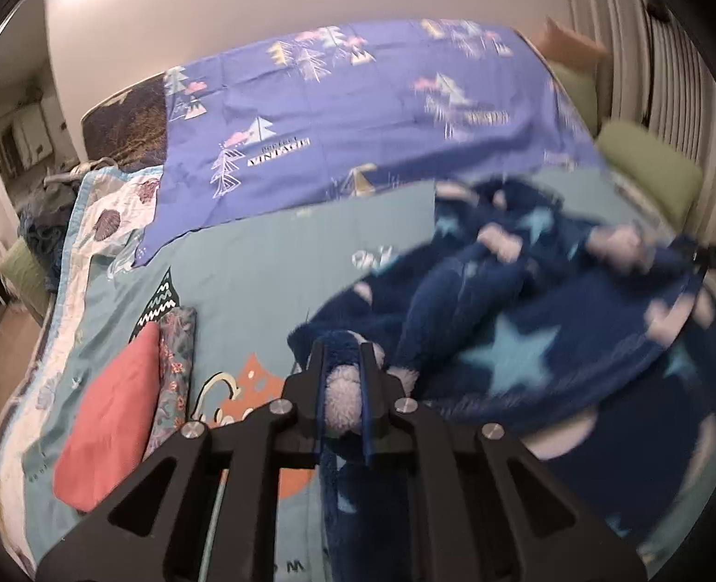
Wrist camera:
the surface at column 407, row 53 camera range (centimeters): 70.0
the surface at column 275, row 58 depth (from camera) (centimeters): 70.3
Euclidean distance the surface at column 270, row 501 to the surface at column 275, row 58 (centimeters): 109.3
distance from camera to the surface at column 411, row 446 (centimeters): 6.8
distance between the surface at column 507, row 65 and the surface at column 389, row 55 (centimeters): 45.9
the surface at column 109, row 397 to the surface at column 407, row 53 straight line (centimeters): 113.9
